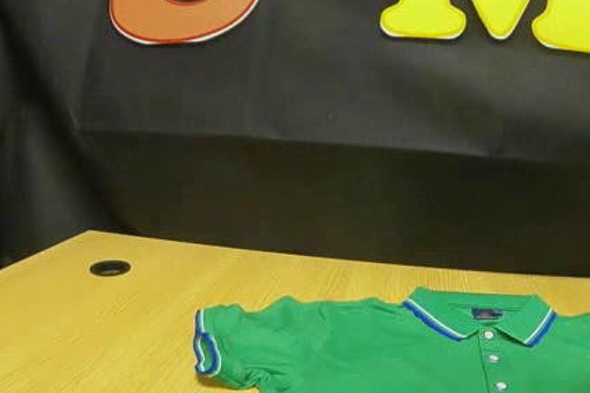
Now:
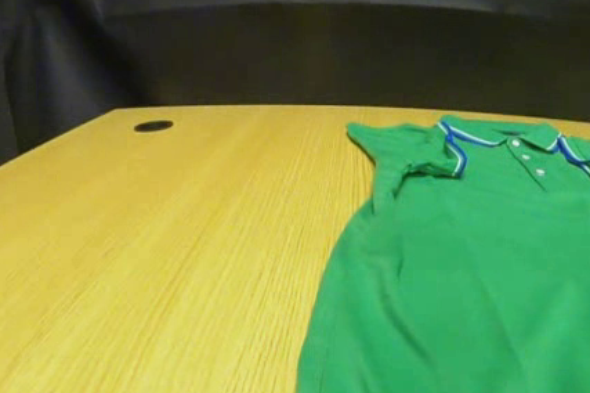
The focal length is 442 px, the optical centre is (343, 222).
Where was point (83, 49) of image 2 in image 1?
[62, 159]
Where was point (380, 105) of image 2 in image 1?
[357, 260]
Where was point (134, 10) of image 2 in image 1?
[110, 127]
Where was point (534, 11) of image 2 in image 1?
[538, 152]
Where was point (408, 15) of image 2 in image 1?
[391, 158]
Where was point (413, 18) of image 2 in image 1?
[397, 162]
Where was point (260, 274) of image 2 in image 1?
out of view
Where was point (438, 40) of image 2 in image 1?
[423, 188]
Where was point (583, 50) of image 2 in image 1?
out of view
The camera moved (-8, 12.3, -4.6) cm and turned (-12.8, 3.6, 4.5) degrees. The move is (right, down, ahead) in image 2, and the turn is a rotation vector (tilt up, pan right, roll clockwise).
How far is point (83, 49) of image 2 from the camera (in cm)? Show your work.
Same point in image 1: (62, 159)
Lens distortion: too large to triangulate
Estimated depth ≈ 61.6 cm
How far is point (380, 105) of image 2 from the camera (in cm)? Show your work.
Same point in image 1: (357, 260)
Lens distortion: too large to triangulate
Estimated depth ≈ 65.6 cm
